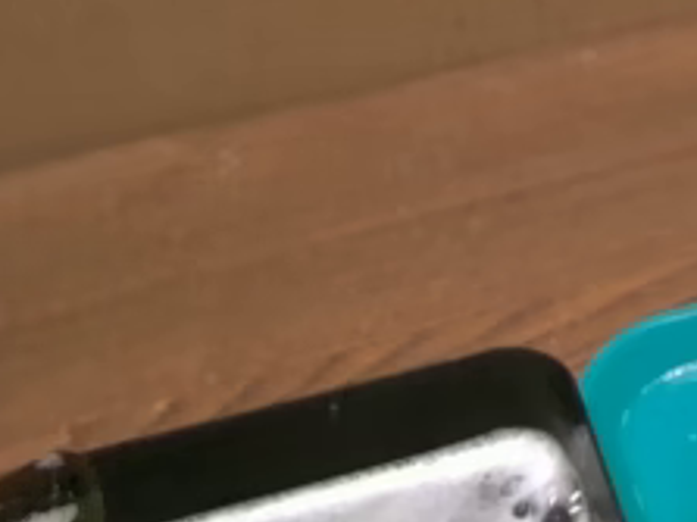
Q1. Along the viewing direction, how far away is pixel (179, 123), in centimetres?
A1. It's roughly 63.6 cm from the lens.

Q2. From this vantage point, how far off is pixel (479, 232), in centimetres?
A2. Roughly 46.2 cm.

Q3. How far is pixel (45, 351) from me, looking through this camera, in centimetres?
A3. Estimated at 46.8 cm.

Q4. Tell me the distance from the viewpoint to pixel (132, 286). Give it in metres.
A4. I'd say 0.495 m.

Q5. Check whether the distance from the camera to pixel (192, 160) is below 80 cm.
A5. Yes

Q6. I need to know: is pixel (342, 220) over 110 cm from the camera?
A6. No

